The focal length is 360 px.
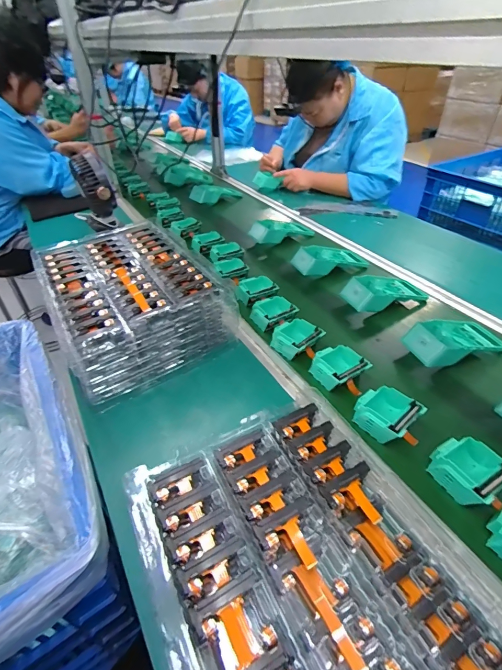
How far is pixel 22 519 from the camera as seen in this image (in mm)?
511

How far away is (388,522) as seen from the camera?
1.288 ft

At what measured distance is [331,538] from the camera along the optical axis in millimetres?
375

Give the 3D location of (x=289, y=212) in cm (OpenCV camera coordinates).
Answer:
(13.3, -41.7, 120.8)

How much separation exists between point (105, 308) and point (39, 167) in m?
1.08

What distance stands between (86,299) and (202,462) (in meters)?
0.34

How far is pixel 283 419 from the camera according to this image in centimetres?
47.3

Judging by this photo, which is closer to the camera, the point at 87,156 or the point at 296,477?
the point at 296,477

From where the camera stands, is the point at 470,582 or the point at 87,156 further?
the point at 87,156

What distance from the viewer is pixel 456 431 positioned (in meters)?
0.53

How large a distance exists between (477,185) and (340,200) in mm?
575

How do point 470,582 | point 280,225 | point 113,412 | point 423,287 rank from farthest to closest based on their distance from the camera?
point 280,225, point 423,287, point 113,412, point 470,582

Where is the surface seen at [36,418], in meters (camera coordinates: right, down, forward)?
(-0.324, 0.126, 0.536)

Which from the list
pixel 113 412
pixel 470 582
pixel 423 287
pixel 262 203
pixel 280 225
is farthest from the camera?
pixel 262 203

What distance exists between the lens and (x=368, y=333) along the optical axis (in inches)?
28.90

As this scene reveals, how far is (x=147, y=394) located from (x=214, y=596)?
13.08 inches

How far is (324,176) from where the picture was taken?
1.32 meters

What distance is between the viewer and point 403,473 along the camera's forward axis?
1.583 ft

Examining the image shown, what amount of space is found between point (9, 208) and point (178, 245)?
985 millimetres

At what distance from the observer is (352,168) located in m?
1.28

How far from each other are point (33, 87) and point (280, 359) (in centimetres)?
142.8

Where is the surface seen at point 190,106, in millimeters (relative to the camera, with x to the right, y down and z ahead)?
(-371, -1391, 2164)
